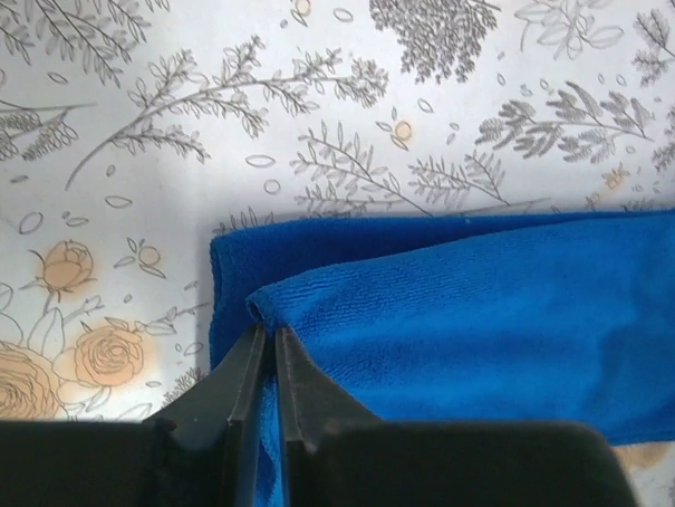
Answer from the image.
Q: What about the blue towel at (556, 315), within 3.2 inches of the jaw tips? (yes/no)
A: no
